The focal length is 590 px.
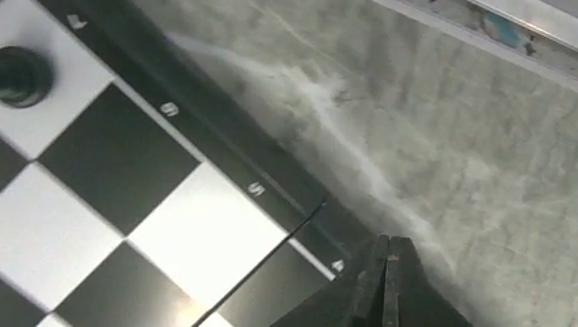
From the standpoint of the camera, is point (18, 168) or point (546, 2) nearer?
point (18, 168)

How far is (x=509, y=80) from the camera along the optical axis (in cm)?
17.6

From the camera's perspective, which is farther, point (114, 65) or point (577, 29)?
point (577, 29)

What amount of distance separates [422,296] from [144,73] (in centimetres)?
10.5

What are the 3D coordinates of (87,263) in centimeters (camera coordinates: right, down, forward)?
(-5.5, 2.8, 18.0)

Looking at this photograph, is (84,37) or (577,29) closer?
(84,37)

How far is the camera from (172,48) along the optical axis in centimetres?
17.9

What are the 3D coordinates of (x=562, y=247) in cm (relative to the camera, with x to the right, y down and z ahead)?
(9.3, 2.9, 18.6)

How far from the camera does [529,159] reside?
181 millimetres

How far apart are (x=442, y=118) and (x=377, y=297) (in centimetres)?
9.6

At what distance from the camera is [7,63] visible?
0.535 ft

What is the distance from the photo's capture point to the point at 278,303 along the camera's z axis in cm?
18.0

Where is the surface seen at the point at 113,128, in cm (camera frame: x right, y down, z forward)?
(-4.6, -0.9, 17.1)

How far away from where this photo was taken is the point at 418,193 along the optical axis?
18.6cm

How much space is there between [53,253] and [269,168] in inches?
2.52

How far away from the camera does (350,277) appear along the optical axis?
0.360 feet

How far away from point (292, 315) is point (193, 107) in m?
0.091

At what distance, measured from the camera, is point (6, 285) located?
183 mm

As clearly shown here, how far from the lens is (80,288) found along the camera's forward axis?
0.182 m

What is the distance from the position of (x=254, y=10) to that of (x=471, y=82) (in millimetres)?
69

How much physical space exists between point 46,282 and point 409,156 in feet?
0.364
